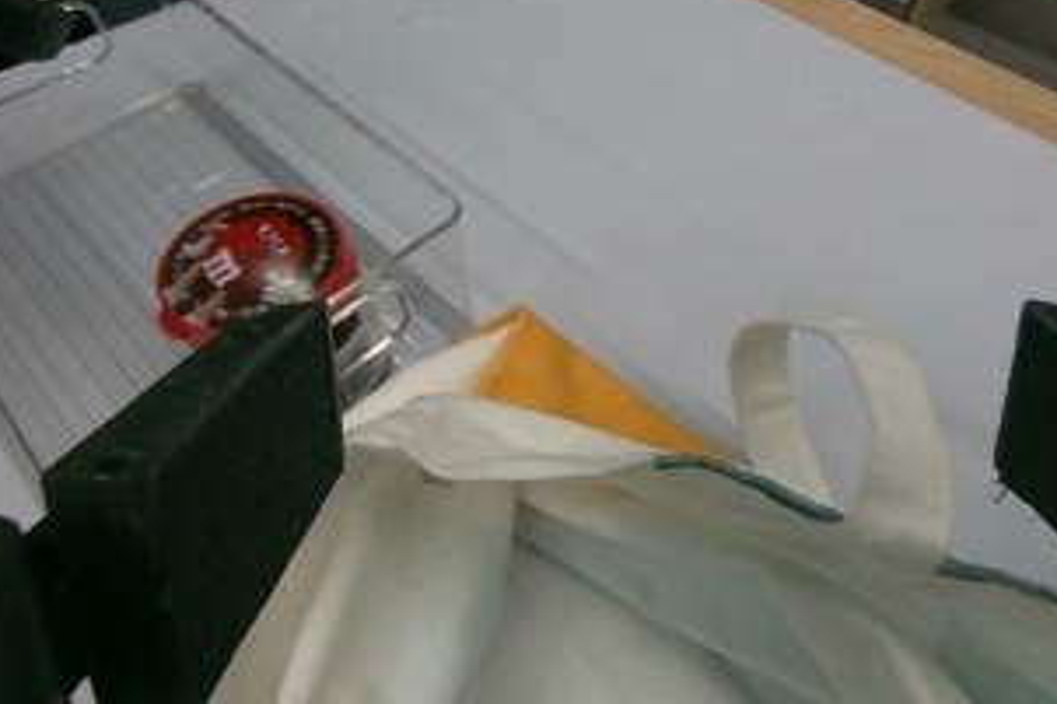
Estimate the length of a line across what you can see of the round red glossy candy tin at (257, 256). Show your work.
Physical size ≈ 6.2 cm
Opposite edges: (160, 291), (341, 226)
Size in pixels = sqrt((341 - 160)^2 + (291 - 226)^2) = 192 px
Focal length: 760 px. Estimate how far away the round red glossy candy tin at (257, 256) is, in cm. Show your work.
Distance from the camera = focal length * physical size / size in pixels = 760 * 6.2 / 192 = 24.5 cm
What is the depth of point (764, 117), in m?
0.437
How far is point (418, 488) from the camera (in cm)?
23.2
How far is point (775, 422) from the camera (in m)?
0.281
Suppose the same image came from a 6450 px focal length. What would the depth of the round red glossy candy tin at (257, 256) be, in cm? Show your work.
Distance from the camera = focal length * physical size / size in pixels = 6450 * 6.2 / 192 = 208.3 cm
